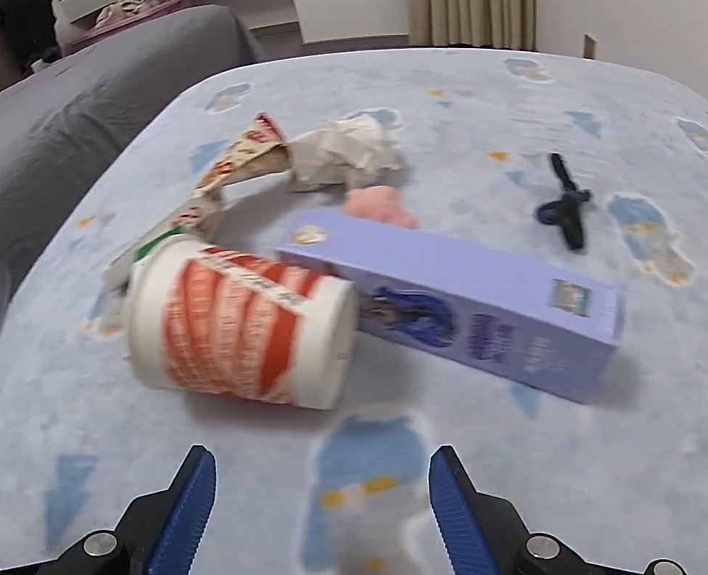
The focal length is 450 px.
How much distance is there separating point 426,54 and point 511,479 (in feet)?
1.672

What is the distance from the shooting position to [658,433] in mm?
160

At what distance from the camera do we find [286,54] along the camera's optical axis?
1986mm

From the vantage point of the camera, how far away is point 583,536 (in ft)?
0.449

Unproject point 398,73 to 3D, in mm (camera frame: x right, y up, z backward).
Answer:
(52, 240, -459)

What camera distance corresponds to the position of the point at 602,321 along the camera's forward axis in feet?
0.505

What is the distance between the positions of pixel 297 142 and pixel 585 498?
24.7cm

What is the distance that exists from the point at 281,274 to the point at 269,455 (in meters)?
0.077

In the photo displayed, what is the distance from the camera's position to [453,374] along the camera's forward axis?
196 millimetres

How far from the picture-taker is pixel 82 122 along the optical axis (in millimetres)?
643

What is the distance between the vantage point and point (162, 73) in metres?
0.839

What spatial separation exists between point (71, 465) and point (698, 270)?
1.248 ft

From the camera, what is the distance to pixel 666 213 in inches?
10.27

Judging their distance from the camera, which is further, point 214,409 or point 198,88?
point 198,88

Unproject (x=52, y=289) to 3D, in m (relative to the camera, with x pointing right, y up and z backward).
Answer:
(-0.224, 0.006, -0.282)

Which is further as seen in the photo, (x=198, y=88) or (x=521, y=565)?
(x=198, y=88)

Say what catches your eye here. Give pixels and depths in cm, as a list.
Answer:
- pink scrap (378, 205): 23.3 cm
- red-white wrapper (247, 157): 27.7 cm
- black clip (564, 208): 25.2 cm
- purple box (466, 303): 17.2 cm
- light blue tablecloth (685, 441): 15.5 cm
- red-and-white paper cup (247, 332): 15.9 cm

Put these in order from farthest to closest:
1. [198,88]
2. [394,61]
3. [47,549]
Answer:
[198,88]
[394,61]
[47,549]
